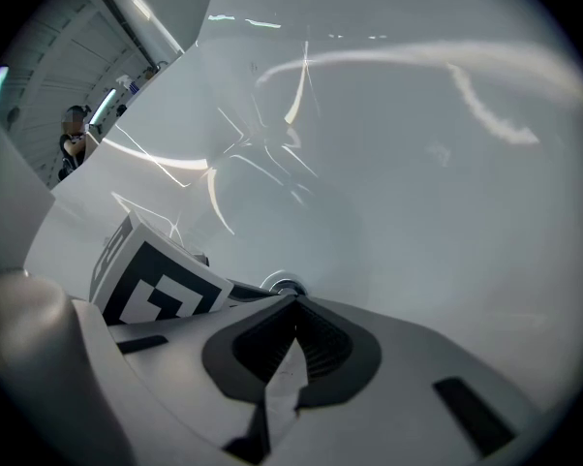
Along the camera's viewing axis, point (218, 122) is 0.479 m out.
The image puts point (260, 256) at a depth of 0.265 m.
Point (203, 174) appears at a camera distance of 0.563 m.
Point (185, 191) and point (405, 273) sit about 0.754 m from each other.
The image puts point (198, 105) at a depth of 0.438 m.
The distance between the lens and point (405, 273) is 0.135 m.
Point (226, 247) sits 0.321 m from the camera.
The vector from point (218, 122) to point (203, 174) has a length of 0.232 m.
